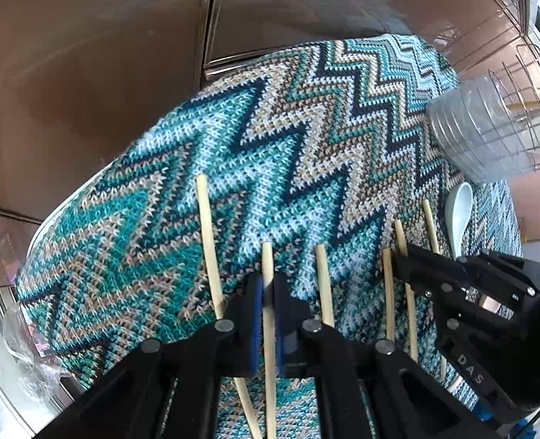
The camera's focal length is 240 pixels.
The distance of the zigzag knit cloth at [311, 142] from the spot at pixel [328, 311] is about 10 cm.
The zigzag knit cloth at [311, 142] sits 14 cm from the camera.
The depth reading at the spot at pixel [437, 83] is 22 cm.
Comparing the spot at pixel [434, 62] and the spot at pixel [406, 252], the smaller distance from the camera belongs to the spot at pixel [406, 252].
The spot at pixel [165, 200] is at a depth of 11 cm.
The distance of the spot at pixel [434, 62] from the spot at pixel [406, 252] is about 32 cm.
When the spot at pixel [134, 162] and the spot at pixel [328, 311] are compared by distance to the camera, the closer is the spot at pixel [134, 162].
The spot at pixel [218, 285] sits 11 cm from the camera.
